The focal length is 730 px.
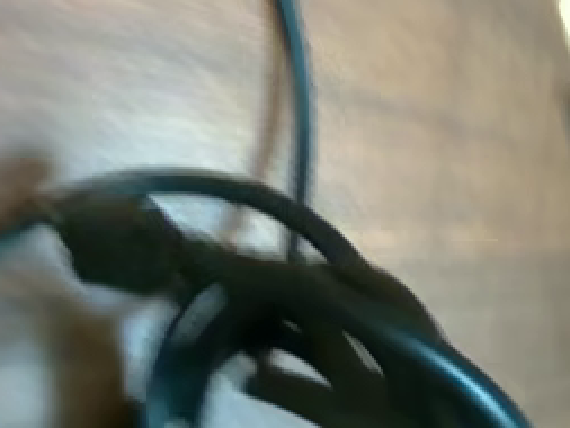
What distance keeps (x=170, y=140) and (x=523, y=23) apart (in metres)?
0.216

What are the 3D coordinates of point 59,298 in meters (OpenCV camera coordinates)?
(-0.048, 0.019, 0.164)

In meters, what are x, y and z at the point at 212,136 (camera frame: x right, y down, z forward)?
(-0.018, -0.020, 0.196)

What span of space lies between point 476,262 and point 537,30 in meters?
0.121

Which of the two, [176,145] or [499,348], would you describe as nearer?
[176,145]

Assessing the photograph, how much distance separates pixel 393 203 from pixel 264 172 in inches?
2.65

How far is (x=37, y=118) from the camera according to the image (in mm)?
160

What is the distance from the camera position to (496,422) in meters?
0.099

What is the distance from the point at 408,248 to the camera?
271mm

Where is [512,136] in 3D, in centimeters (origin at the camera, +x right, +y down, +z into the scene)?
(10.6, -3.6, 33.2)

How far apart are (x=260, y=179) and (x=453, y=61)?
119mm

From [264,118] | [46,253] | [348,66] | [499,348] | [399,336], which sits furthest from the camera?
[499,348]

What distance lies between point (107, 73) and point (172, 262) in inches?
2.25

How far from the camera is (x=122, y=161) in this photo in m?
0.176

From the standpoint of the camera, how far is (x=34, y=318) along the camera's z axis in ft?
0.527

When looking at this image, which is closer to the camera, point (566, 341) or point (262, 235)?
point (262, 235)

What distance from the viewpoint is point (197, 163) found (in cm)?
19.3

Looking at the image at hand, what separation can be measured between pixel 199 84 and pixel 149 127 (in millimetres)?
19

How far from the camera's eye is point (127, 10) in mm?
175

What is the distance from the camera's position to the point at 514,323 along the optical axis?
0.347 meters

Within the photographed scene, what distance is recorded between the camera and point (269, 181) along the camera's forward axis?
0.212 meters

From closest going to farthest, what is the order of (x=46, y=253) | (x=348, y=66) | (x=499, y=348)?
(x=46, y=253) → (x=348, y=66) → (x=499, y=348)

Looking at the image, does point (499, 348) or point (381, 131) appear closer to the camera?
point (381, 131)
